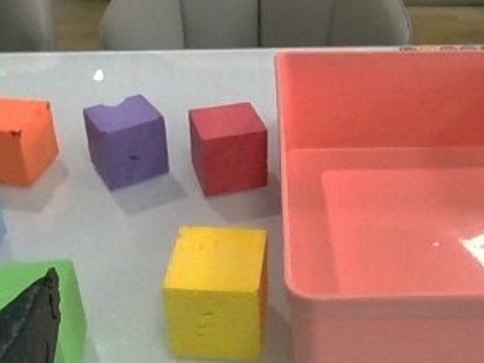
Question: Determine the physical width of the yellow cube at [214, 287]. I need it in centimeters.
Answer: roughly 6.2 cm

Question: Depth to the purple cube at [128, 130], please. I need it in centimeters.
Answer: roughly 57.0 cm

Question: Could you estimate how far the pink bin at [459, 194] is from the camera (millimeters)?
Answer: roughly 574 mm

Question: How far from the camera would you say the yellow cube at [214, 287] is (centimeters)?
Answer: roughly 38.7 cm

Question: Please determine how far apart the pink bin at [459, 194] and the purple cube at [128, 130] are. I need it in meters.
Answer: roughly 0.303 m

